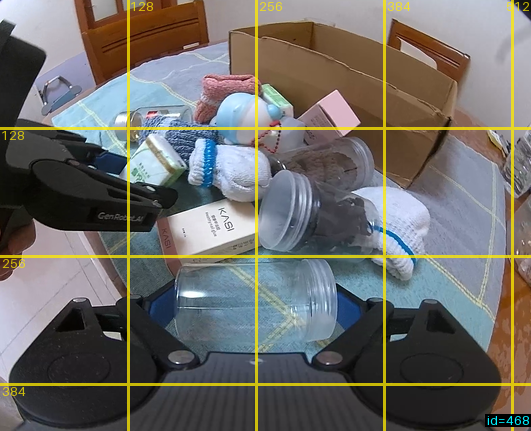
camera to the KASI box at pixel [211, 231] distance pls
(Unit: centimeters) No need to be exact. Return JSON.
{"estimate_cm": 18}
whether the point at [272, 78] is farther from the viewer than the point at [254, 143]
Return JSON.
{"estimate": true}
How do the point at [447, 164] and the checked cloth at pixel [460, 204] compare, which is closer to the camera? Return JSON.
{"estimate": "checked cloth at pixel [460, 204]"}
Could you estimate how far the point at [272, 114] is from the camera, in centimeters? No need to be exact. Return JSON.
{"estimate_cm": 19}
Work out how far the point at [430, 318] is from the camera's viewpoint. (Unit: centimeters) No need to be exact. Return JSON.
{"estimate_cm": 7}
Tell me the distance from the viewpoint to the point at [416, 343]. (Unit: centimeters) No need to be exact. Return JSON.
{"estimate_cm": 6}
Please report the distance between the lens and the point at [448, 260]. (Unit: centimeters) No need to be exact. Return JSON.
{"estimate_cm": 20}
